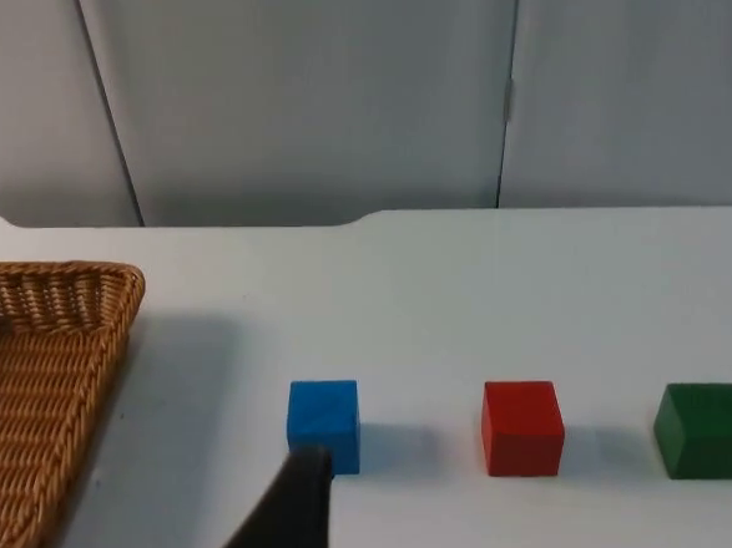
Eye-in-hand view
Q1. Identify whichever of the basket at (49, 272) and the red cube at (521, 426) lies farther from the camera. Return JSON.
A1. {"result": "basket"}

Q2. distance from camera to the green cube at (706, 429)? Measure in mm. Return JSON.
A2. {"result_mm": 494}

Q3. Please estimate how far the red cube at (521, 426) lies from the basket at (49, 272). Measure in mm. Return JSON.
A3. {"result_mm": 387}

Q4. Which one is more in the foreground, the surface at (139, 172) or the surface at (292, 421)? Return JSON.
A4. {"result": "surface at (292, 421)"}

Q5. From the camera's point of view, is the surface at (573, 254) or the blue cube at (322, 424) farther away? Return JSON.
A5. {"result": "surface at (573, 254)"}

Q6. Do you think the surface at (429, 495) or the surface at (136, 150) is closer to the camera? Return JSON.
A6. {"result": "surface at (429, 495)"}

